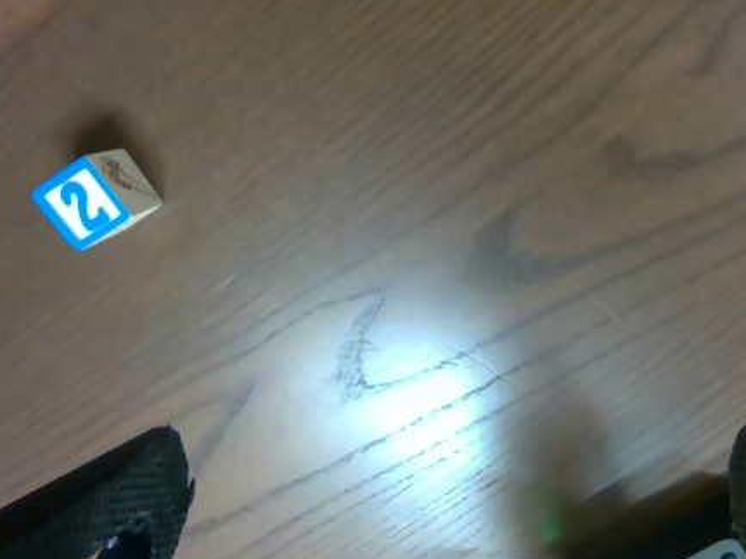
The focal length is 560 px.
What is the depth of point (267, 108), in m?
0.25
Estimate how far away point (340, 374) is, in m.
0.29
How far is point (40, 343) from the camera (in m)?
0.28
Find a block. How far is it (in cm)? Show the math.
Position in the image: (99, 196)
Edges: (56, 228), (137, 169)
Size in the image = √((137 − 56)² + (228 − 169)²) = 100 px
Actual size ≈ 4.0 cm
Depth = focal length × actual size ÷ size in the image = 560 × 4.0 ÷ 100 = 22.4 cm
